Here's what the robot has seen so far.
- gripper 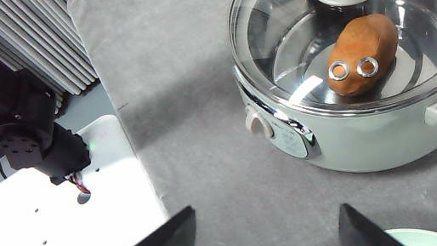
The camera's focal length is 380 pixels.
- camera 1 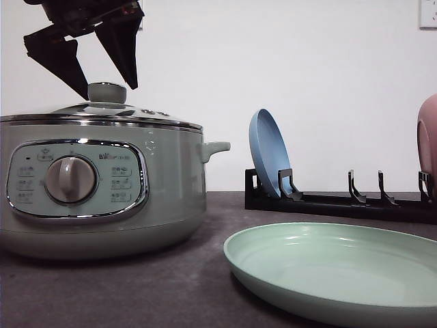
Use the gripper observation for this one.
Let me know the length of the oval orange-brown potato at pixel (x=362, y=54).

~90 mm

